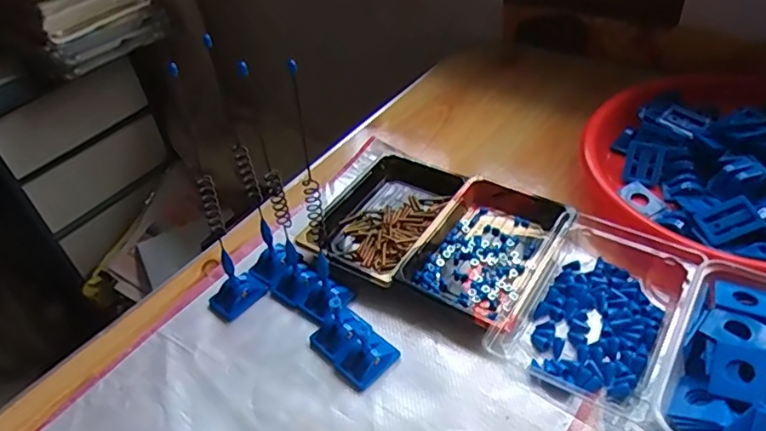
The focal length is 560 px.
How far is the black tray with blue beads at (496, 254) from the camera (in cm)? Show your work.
Opposite edges: (517, 190), (453, 307)
Actual size ≈ 12.0 cm
Size in the image = √((517 - 453)² + (307 - 190)²) = 133 px
Depth = focal length · actual size / size in the image = 560 · 12.0 / 133 = 50.5 cm
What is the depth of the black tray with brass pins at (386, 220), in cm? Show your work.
Opposite edges: (422, 163), (344, 269)
Actual size ≈ 13.0 cm
Size in the image = √((422 - 344)² + (269 - 163)²) = 132 px
Depth = focal length · actual size / size in the image = 560 · 13.0 / 132 = 55.2 cm
